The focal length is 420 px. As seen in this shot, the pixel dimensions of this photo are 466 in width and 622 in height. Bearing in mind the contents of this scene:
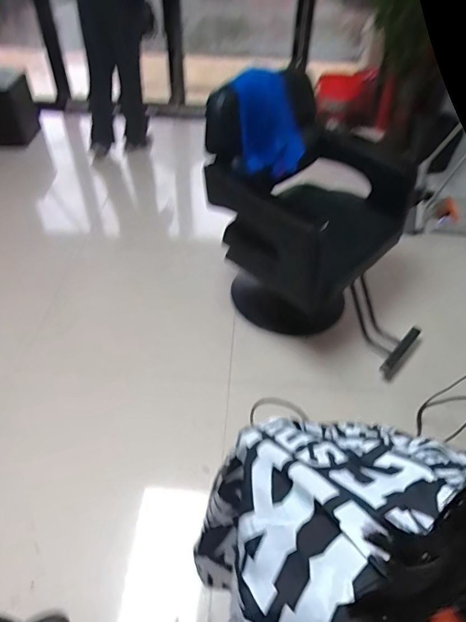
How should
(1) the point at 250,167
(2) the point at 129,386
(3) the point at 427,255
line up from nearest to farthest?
(1) the point at 250,167 < (2) the point at 129,386 < (3) the point at 427,255

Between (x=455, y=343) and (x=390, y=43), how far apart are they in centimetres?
163.2

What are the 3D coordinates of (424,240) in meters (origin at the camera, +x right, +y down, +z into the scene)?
(1.000, -0.368, 2.205)

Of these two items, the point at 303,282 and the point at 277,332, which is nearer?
the point at 303,282

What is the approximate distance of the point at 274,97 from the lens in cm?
137.2

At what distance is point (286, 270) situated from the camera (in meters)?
1.34

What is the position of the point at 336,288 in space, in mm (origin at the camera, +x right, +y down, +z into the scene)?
(348, -76, 1418)

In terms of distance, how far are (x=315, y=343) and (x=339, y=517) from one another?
1332 mm

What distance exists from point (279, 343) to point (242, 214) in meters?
0.50

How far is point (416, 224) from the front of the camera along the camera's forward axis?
6.869ft

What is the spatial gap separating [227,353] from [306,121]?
0.87 meters

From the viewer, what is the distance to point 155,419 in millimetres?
1445

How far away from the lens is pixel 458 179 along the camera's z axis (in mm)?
2091

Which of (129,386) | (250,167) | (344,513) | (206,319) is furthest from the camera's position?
(206,319)

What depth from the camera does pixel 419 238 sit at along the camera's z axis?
2183 mm

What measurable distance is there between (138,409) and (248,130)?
102.5cm

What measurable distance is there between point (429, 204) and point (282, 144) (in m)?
1.19

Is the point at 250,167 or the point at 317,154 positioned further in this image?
the point at 317,154

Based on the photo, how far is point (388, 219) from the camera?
154.7 centimetres

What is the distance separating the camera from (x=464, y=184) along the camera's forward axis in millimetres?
2070

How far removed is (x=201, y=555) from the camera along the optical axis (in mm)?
702

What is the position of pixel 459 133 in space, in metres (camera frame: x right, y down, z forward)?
(1.161, -0.909, 2.161)
